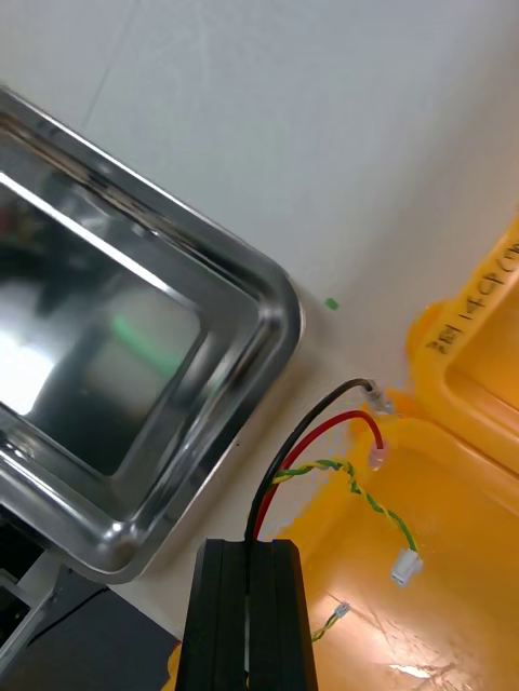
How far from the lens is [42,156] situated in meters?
0.273

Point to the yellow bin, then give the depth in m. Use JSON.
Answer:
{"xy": [464, 509], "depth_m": 0.264}

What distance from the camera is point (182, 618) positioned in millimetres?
329

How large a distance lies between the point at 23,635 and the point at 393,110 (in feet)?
2.403

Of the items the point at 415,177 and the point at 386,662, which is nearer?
the point at 415,177

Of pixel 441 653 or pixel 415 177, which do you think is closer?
pixel 415 177

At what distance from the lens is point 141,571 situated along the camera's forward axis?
29.2cm

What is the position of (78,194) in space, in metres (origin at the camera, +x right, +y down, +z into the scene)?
(-0.111, -0.098, 0.275)

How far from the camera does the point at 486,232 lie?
233mm

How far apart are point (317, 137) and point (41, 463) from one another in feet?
0.976

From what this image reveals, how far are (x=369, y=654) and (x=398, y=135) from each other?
1.120 ft

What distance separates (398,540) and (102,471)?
21.2 cm

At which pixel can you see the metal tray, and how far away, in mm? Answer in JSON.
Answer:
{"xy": [271, 313], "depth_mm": 255}

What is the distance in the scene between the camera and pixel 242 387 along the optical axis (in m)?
0.260

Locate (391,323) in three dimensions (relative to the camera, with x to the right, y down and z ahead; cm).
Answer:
(8.4, -1.3, 25.3)

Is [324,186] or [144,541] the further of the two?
[144,541]

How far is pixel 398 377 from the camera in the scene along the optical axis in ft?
0.849

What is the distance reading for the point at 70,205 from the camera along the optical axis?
10.93 inches

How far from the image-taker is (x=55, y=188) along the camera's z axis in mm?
277
